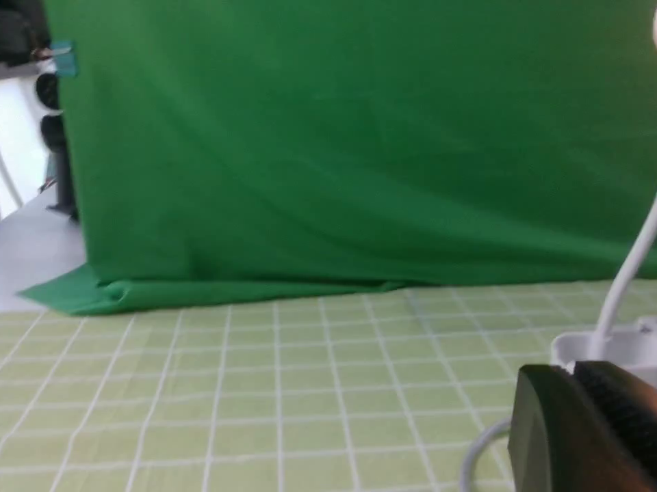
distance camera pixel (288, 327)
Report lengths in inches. Its depth is about 24.0 in.
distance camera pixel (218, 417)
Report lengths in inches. Its depth is about 18.6 in.
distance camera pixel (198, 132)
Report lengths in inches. Its depth is about 23.8 in.
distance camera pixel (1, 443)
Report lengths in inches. Its depth is about 17.9 in.
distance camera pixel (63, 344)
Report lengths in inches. Its depth is about 23.7 in.
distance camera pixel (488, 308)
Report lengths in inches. Its depth is about 24.8 in.
